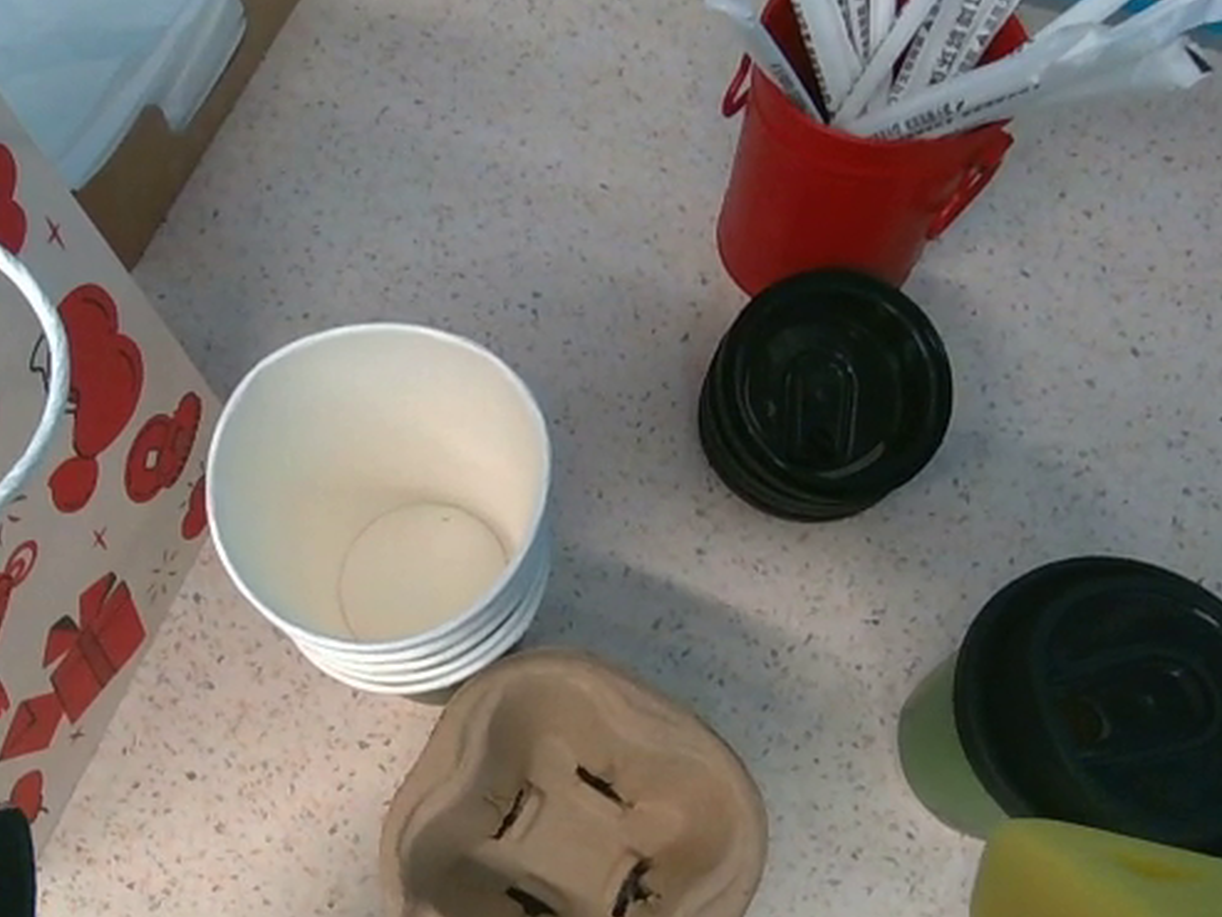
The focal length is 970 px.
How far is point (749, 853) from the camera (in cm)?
28.3
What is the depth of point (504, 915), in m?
0.30
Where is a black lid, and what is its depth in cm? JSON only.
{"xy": [829, 382], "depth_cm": 37.4}
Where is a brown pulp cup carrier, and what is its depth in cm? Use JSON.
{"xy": [576, 841], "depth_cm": 32.7}
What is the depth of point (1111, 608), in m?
0.27
